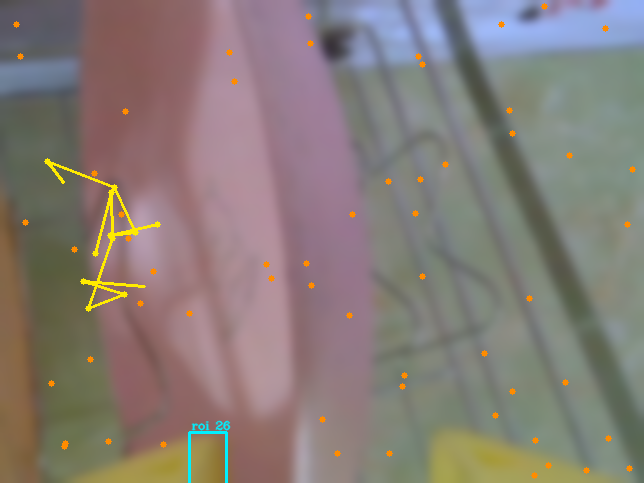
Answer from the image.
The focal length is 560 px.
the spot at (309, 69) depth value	0.095 m.
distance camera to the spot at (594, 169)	0.346 m.
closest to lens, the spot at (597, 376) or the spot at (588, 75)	The spot at (597, 376).
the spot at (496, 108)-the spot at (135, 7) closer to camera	The spot at (135, 7).
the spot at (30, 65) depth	0.268 m.
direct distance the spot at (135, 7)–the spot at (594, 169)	0.287 m.
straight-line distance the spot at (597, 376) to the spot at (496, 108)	0.100 m.
